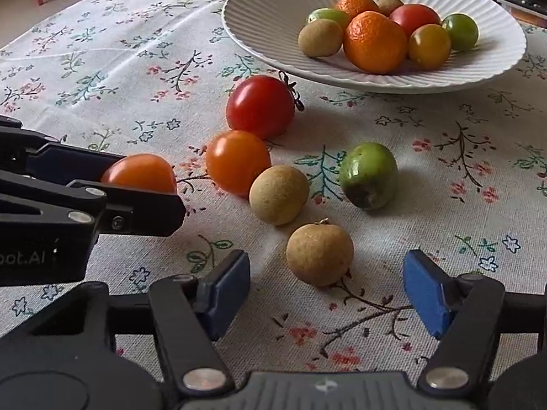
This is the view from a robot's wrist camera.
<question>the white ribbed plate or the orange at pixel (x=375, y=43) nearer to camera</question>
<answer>orange</answer>
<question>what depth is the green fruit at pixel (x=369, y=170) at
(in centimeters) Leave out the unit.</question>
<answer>17.5</answer>
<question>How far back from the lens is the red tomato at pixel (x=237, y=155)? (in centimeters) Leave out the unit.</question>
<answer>18.2</answer>
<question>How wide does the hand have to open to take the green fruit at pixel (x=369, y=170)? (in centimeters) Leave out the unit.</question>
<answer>2.5</answer>
